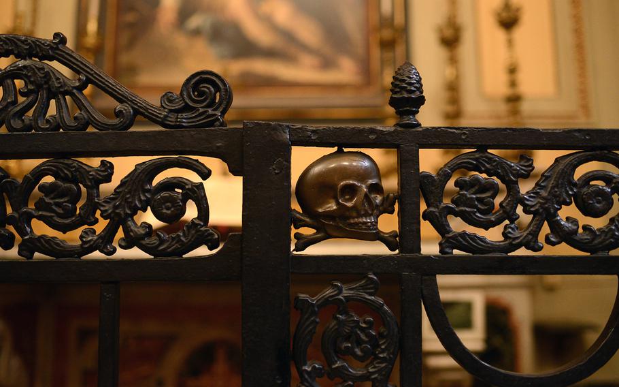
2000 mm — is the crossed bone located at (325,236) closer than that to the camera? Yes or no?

Yes

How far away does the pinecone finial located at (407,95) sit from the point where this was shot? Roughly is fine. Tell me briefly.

Roughly 925 mm from the viewpoint.

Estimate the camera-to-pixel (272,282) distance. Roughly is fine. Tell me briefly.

Close to 892 mm.

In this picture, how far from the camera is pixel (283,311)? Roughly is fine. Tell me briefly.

Approximately 889 mm.

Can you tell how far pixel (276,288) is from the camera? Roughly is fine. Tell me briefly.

Roughly 891 mm.

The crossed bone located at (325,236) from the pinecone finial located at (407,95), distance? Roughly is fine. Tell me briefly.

Somewhere around 177 mm.

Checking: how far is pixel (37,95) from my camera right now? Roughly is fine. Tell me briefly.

Around 935 mm.

